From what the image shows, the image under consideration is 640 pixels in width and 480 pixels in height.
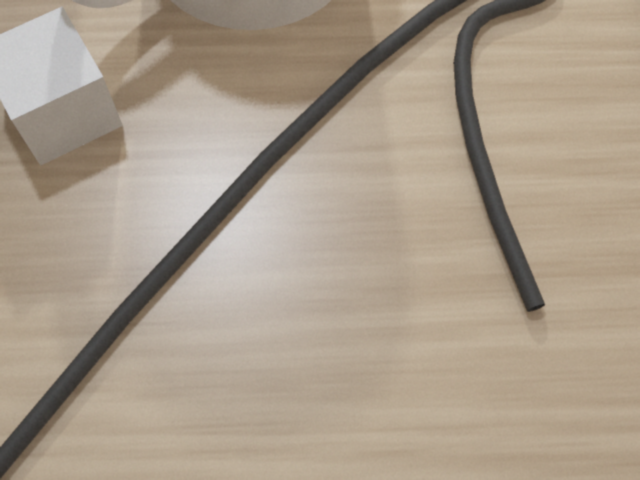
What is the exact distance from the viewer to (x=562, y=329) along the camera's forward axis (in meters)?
0.264

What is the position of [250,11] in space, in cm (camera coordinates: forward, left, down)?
(29.5, 2.3, -7.7)

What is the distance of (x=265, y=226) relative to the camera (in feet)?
0.907

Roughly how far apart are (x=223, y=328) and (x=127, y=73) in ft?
0.317

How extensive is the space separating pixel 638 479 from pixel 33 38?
8.66 inches

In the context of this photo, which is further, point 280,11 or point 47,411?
point 280,11

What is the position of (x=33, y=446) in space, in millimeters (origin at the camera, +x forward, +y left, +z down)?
(251, 82, 59)

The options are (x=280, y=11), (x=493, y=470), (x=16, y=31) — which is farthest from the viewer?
(x=280, y=11)

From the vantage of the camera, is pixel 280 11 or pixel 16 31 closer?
pixel 16 31

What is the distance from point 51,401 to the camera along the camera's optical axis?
0.250m

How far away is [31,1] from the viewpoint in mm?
309

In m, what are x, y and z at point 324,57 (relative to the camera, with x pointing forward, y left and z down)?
(0.300, -0.002, -0.062)

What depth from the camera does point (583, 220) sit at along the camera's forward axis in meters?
0.278

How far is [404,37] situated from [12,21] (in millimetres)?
136

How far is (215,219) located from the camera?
272 mm

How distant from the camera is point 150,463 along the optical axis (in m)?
0.249

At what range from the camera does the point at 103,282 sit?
26.9cm

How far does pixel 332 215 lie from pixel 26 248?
9.6cm

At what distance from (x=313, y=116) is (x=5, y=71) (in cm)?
9.5

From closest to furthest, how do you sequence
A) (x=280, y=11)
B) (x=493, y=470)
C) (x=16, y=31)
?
1. (x=493, y=470)
2. (x=16, y=31)
3. (x=280, y=11)

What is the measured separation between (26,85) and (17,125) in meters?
0.012

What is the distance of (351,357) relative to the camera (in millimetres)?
261

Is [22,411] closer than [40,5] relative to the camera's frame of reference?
Yes
